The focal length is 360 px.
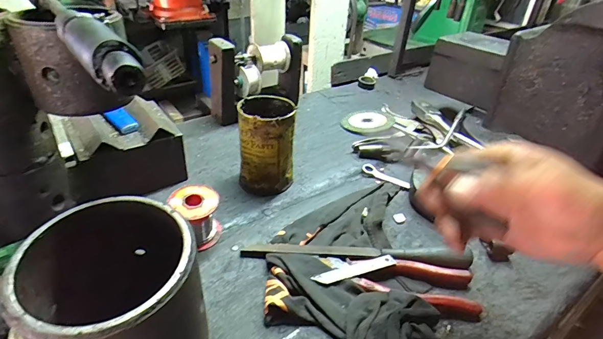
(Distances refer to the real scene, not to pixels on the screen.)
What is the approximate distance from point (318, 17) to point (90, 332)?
2.765ft

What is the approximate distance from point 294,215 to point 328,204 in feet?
0.153

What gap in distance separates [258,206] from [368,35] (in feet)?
4.249

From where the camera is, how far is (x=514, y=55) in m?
0.555

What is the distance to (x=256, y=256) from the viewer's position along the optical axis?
0.396m

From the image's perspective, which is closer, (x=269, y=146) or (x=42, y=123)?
(x=42, y=123)

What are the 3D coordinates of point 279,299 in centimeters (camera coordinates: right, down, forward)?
(-2.1, 12.1, 33.5)

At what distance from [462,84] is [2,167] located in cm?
68.7

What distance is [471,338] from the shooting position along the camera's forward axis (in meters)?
0.335

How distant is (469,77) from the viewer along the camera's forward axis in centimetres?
64.7

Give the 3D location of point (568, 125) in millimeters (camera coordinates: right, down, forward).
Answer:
(388, -63, 522)

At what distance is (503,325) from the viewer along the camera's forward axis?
344 millimetres

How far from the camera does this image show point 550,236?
10.40 inches

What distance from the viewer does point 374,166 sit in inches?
22.36

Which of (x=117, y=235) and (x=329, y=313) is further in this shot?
(x=329, y=313)

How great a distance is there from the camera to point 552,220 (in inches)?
9.94

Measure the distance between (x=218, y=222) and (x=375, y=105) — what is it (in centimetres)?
46.4

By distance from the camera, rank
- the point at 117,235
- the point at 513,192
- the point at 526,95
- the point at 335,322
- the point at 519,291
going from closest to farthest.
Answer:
the point at 513,192
the point at 117,235
the point at 335,322
the point at 519,291
the point at 526,95

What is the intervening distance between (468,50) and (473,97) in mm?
89

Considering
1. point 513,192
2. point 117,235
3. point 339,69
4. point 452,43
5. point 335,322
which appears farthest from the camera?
point 339,69

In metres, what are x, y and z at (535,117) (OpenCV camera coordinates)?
(0.353, -0.079, 0.542)

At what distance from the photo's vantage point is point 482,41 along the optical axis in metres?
0.673

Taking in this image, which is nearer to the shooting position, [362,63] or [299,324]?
[299,324]
